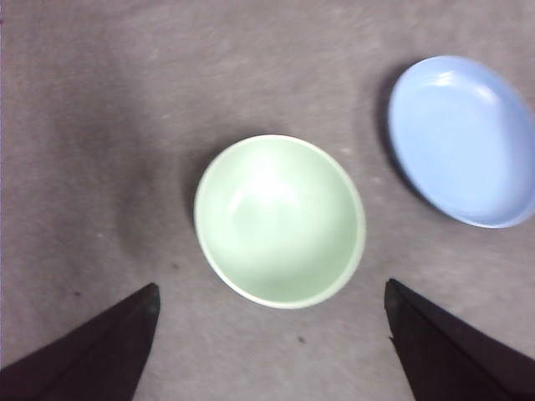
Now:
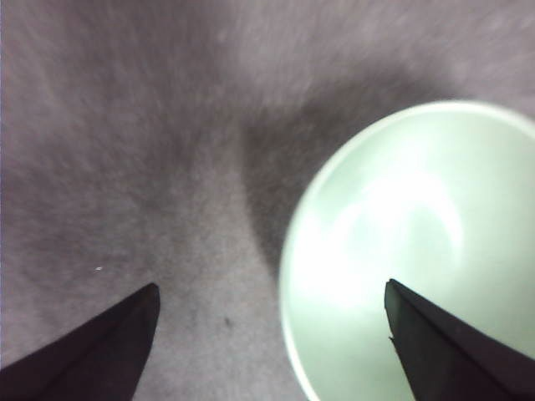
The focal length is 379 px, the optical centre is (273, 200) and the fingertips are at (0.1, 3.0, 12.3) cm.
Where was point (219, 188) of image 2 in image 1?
[167, 191]
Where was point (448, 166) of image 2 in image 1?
[286, 172]
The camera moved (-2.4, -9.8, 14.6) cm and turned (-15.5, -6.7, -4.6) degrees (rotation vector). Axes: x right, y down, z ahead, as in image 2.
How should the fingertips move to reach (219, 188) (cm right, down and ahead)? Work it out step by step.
Match in image 1: (167, 191)
Lens distortion: small
Corrected for the turn = (167, 191) rotated by (15.5, 6.7, 4.6) degrees = (215, 80)
Disparity in y = 80 - 188 = -108 px
Pixels from centre = 80 - 200 = -120 px
Depth = (focal length · move down - pixels from centre · move ahead) / disparity = (379 · (-9.8) - (-120) · 14.6) / (-108) = (-3714.2 - (-1752)) / (-108) = -1962.2 / (-108) = 18.2 cm
Right of the camera = (x - centre x) · depth / focal length = (219 - 273) · 18.2 / 379 = -2.6 cm
Down from the camera = (y - centre y) · depth / focal length = (188 - 200) · 18.2 / 379 = -0.6 cm
From the fingertips = (right, down, depth) - fingertips = (-2.6, -0.6, 18.2) - (0.1, 3.0, 12.3) = (-2.7, -3.6, 5.9) cm
Would the fingertips close on that exact spot? no
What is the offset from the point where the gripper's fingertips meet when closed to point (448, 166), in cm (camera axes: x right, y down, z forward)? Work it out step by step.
Match in image 1: (286, 172)
Lens distortion: small
Corrected for the turn = (286, 172) rotated by (15.5, 6.7, 4.6) degrees = (340, 66)
Disparity in x = 340 - 448 = -108 px
Pixels from centre = 340 - 273 = 67 px
Depth = (focal length · move right - pixels from centre · move ahead) / disparity = (379 · (-2.4) - 67 · 14.6) / (-108) = (-909.6 - 978.2) / (-108) = -1887.8 / (-108) = 17.5 cm
Right of the camera = (x - centre x) · depth / focal length = (448 - 273) · 17.5 / 379 = 8.1 cm
Down from the camera = (y - centre y) · depth / focal length = (166 - 200) · 17.5 / 379 = -1.6 cm
From the fingertips = (right, down, depth) - fingertips = (8.1, -1.6, 17.5) - (0.1, 3.0, 12.3) = (8.0, -4.6, 5.2) cm
Would the fingertips close on that exact spot? no
